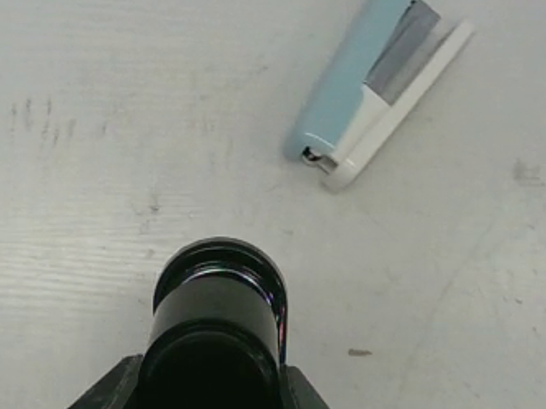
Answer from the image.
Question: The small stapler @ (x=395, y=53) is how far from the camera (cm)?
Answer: around 30.0 cm

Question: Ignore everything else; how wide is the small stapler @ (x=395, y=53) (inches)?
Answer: around 1.6 in

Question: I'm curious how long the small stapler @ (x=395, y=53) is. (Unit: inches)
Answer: around 3.7 in

